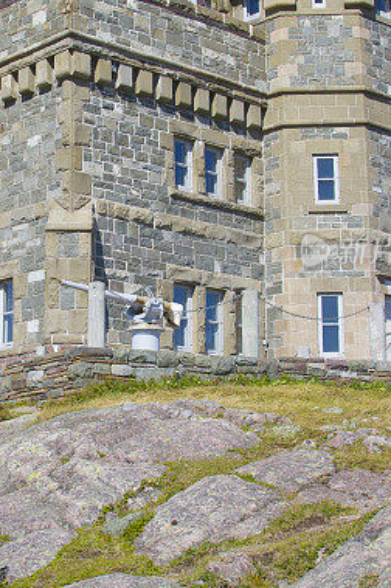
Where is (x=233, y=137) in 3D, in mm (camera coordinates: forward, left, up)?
(29563, -957, 3953)

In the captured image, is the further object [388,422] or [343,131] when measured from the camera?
[343,131]

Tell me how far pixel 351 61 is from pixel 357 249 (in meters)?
4.94

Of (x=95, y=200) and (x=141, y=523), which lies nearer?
(x=141, y=523)

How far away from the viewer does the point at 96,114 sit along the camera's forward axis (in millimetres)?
26330

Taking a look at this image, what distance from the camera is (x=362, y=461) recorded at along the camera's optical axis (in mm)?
14914

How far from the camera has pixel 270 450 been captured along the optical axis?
629 inches

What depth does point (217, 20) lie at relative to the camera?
96.6 feet

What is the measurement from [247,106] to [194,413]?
536 inches

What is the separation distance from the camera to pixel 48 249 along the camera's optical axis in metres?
25.1

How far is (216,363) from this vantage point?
22.9 m

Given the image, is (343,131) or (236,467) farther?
(343,131)

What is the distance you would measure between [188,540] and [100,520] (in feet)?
5.21

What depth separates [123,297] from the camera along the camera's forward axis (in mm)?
23850

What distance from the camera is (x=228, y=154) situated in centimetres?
2939

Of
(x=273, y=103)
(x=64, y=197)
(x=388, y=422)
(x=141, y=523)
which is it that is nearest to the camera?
(x=141, y=523)

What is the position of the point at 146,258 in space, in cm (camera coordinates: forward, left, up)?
(2670, 111, 82)

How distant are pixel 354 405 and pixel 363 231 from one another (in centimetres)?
1058

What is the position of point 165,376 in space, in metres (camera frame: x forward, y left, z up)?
(21.92, 0.57, -1.53)

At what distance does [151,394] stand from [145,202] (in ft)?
24.9

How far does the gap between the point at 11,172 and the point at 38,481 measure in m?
12.9

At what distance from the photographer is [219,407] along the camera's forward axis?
1849 centimetres

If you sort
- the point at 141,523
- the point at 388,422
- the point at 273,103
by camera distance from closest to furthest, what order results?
the point at 141,523, the point at 388,422, the point at 273,103
